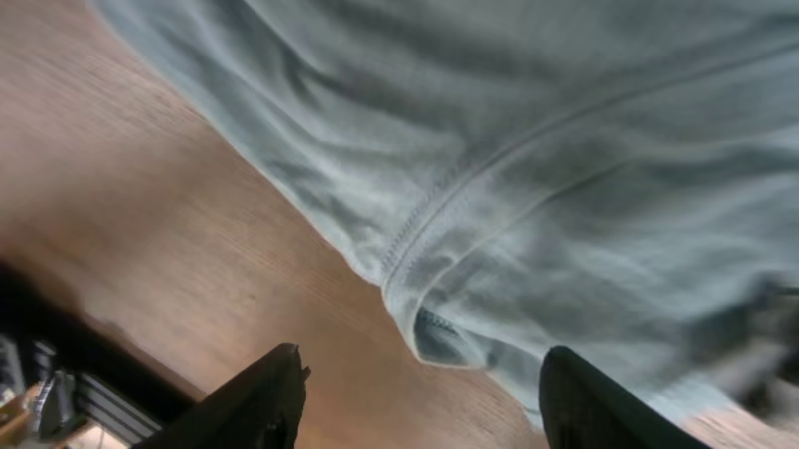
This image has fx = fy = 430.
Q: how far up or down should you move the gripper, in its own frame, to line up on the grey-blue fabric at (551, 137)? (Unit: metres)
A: 0.038 metres up.
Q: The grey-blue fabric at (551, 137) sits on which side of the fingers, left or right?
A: Right.
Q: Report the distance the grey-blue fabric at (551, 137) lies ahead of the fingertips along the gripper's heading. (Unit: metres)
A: 0.052 metres.
